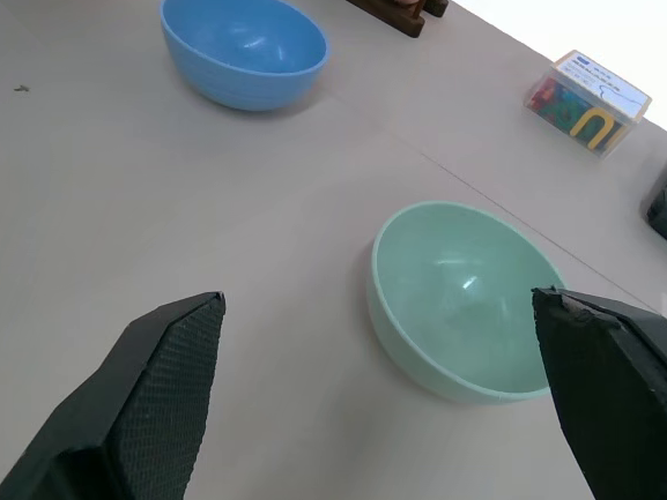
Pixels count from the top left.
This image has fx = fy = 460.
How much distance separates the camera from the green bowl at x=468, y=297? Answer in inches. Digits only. 12.2
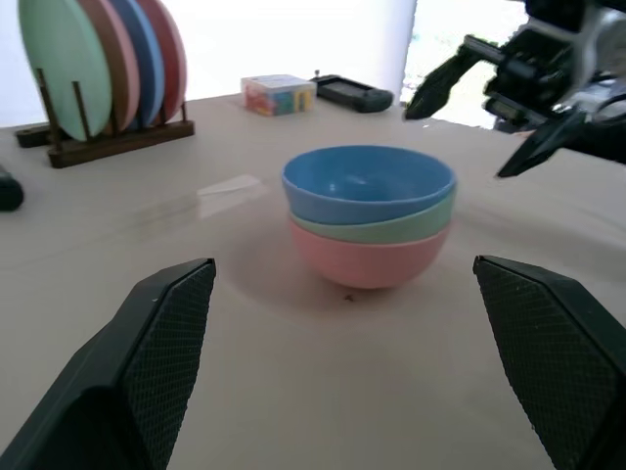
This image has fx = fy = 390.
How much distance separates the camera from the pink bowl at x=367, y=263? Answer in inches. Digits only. 10.3
